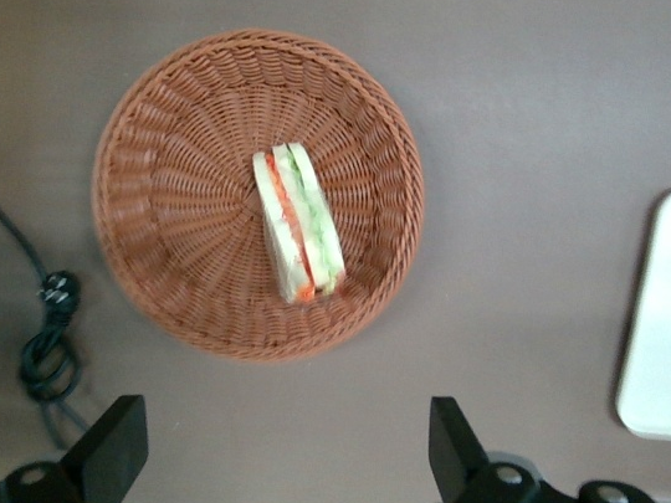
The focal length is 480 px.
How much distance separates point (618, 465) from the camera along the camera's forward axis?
0.531m

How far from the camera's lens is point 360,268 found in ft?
1.540

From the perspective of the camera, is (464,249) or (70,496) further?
(464,249)

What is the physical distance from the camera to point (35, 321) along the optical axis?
0.490 m

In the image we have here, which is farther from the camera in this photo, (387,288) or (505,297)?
(505,297)

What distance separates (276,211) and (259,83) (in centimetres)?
13.8

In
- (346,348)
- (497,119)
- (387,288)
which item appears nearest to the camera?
(387,288)

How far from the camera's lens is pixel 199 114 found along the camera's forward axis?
1.484ft

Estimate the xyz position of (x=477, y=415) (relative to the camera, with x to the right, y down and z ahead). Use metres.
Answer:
(0.152, 0.176, 0.519)

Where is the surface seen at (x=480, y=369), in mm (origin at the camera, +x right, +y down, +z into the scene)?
(153, 124, 511)

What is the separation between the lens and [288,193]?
0.406 meters

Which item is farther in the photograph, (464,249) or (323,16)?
(464,249)

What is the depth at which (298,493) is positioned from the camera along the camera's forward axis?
530 millimetres

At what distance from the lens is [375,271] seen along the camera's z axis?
1.479 feet

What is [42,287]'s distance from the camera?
45.9 centimetres

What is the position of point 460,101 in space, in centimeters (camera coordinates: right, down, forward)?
(12.0, -14.5, 46.5)

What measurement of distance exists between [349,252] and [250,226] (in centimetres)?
10.0

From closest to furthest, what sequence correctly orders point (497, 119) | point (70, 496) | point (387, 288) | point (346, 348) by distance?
point (70, 496) < point (387, 288) < point (497, 119) < point (346, 348)

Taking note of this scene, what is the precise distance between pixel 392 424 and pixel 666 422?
293 mm

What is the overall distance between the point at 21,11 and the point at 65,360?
341 mm

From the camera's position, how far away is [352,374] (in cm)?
50.8

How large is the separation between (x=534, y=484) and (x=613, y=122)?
469 millimetres

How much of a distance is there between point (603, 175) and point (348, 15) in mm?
295
